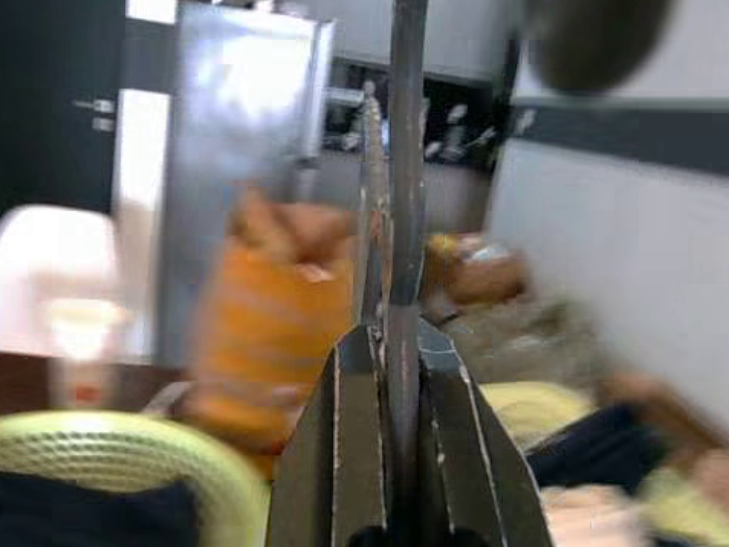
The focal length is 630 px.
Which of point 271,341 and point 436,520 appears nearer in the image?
point 436,520

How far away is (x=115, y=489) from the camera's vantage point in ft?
1.885

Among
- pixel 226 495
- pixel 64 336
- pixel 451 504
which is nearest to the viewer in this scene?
pixel 451 504

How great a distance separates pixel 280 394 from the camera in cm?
59.8

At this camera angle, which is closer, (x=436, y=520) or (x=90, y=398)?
(x=436, y=520)

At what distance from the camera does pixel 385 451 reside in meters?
0.076

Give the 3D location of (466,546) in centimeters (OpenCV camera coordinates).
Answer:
(1.1, 2.8, 6.6)

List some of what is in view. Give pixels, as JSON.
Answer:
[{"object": "thin grey metal hanger", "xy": [405, 124]}]

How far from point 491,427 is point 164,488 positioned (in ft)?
1.731

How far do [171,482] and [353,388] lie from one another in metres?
0.524

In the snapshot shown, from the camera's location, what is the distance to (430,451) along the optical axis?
74 millimetres

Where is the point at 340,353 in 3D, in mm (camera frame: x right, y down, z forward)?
(-3, 11, 87)

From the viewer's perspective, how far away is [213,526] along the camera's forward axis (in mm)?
518

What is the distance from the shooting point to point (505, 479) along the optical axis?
0.072m

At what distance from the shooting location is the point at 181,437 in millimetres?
575

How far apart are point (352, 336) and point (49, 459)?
57.1 centimetres

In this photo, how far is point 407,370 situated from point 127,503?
0.525 m

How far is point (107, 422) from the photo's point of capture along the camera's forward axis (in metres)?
0.582
